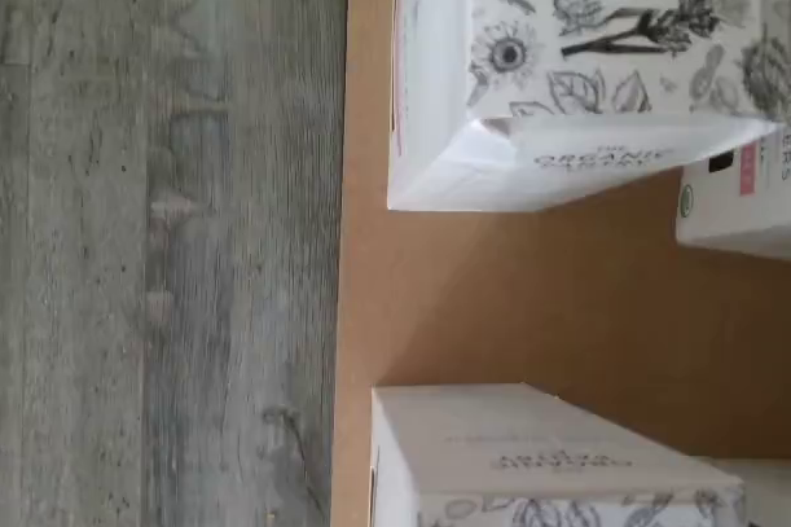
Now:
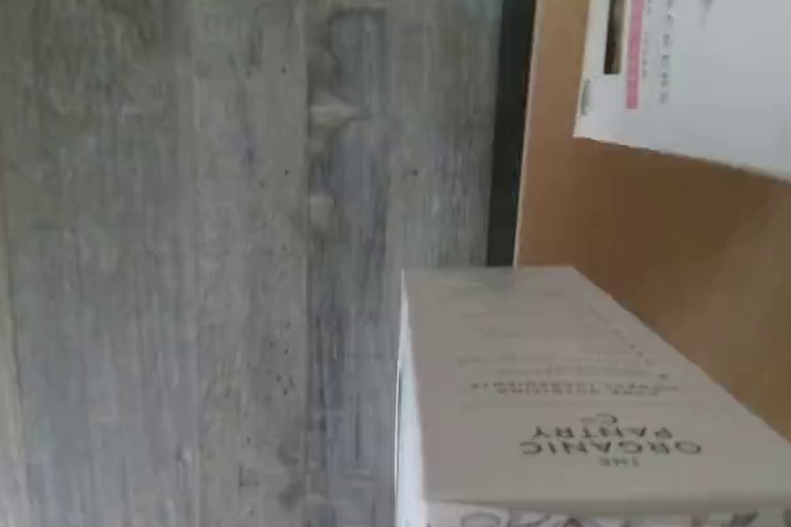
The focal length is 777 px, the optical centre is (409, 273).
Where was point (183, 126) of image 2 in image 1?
[17, 223]
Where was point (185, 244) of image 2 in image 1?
[14, 344]
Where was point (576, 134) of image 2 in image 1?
[392, 206]
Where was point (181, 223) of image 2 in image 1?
[11, 322]
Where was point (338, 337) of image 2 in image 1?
[178, 446]
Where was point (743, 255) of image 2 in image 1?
[579, 328]
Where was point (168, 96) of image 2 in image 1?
[5, 194]
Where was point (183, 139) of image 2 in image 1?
[17, 236]
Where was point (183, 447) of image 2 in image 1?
out of view
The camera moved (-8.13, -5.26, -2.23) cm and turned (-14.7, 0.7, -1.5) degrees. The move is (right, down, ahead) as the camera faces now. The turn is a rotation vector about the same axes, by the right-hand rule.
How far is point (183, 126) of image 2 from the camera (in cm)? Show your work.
Same point in image 1: (17, 223)
Lens distortion: small
With the camera's turn undone = (17, 223) rotated by (14.7, -0.7, 1.5) degrees = (-12, 2)
Shift in x = -12 − 183 = -195 px
Pixels from centre = -12 − 409 = -421 px
Depth = (focal length × move right − pixels from centre × move ahead) ÷ shift = (777 × (-8.13) − (-421) × (-2.23)) ÷ (-195) = (-6317.01 − 938.83) ÷ (-195) = -7255.84 ÷ (-195) = 37.2 cm
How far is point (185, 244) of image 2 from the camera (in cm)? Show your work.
Same point in image 1: (14, 344)
Lens distortion: small
With the camera's turn undone = (14, 344) rotated by (14.7, -0.7, 1.5) degrees = (-2, 132)
Shift in x = -2 − 185 = -187 px
Pixels from centre = -2 − 409 = -411 px
Depth = (focal length × move right − pixels from centre × move ahead) ÷ shift = (777 × (-8.13) − (-411) × (-2.23)) ÷ (-187) = (-6317.01 − 916.53) ÷ (-187) = -7233.54 ÷ (-187) = 38.7 cm
